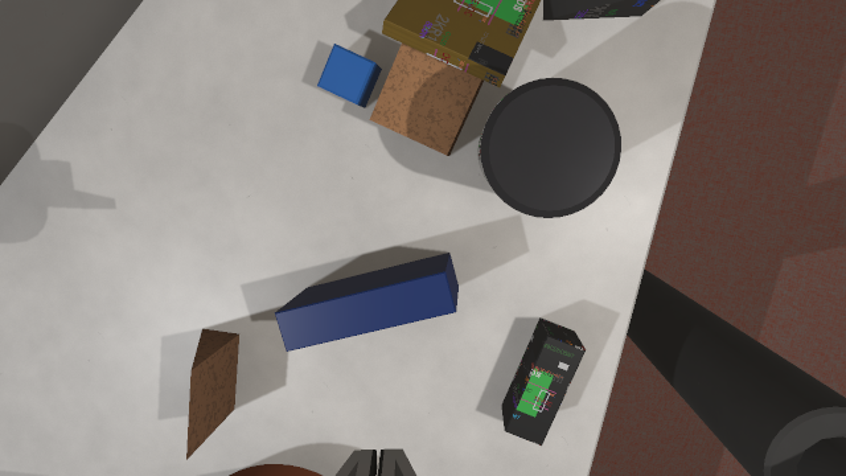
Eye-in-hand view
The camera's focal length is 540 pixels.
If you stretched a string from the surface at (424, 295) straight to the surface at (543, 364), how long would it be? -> 10 centimeters
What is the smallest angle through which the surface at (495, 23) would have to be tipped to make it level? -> 38°
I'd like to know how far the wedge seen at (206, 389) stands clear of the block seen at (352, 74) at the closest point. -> 19 centimeters
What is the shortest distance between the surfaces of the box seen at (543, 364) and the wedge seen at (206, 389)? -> 20 centimeters
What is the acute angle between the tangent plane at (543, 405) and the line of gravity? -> 90°
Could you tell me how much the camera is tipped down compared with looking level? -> 80°
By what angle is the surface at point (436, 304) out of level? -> 0°
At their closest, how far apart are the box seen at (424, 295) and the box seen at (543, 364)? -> 6 centimeters
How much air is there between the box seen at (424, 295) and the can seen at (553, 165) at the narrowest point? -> 6 centimeters
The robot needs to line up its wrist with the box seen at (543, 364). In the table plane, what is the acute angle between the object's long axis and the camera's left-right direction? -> 69°
